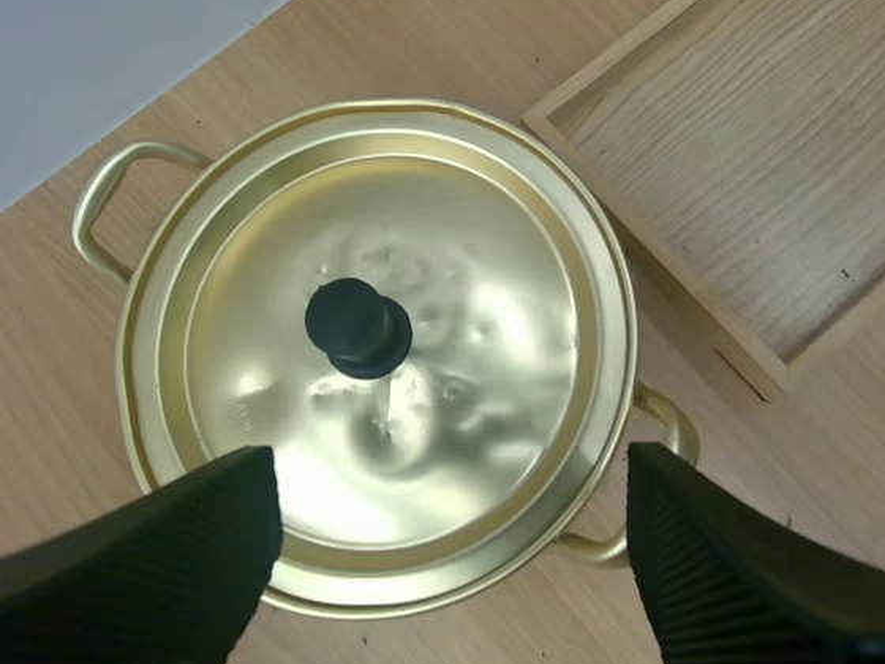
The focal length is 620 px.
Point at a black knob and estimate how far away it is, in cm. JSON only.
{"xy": [359, 328], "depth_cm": 17.4}
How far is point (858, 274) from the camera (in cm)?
26.0
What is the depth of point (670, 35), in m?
0.291
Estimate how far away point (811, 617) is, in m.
0.056
